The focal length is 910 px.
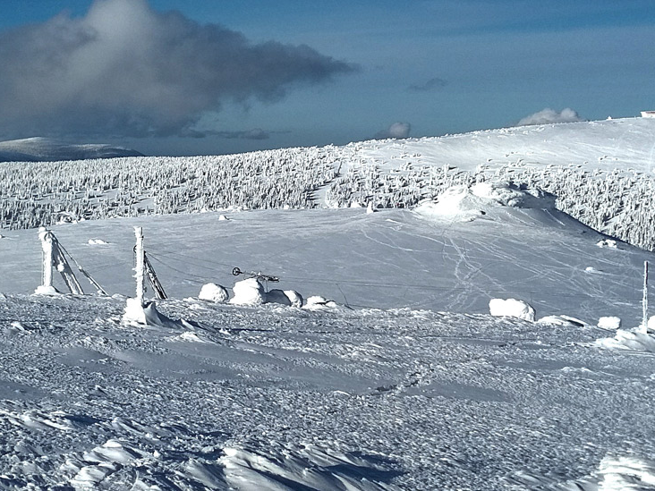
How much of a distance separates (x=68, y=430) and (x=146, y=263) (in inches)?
576

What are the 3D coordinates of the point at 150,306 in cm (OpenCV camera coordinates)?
(-231, 79, 1170)

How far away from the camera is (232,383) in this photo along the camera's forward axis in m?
8.24

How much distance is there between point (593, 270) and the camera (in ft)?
104

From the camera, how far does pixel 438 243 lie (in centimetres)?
3369

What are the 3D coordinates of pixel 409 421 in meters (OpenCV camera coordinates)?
(0.65, 1.43, 7.46)

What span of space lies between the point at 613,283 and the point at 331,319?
18.5m

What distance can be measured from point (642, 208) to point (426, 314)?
141 ft

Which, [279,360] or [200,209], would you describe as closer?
[279,360]

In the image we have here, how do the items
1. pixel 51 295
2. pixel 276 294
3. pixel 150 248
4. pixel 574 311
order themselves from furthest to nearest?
pixel 150 248 → pixel 574 311 → pixel 276 294 → pixel 51 295

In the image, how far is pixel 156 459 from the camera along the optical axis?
17.8 feet

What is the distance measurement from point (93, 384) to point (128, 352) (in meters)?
1.63

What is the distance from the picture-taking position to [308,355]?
10239 mm

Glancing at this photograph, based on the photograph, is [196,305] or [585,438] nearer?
[585,438]

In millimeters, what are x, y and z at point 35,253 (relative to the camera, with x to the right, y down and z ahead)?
(-9467, 262, 28719)

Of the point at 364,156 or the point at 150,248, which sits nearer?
the point at 150,248

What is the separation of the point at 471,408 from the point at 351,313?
6.83m

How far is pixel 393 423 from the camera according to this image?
7.35 meters

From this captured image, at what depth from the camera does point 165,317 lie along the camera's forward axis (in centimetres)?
1143

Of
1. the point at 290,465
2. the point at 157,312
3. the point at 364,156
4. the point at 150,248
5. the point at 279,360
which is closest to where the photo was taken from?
the point at 290,465

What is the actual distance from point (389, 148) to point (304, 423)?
69242 mm

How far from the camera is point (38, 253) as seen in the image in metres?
28.6

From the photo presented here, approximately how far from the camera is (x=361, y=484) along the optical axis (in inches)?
221
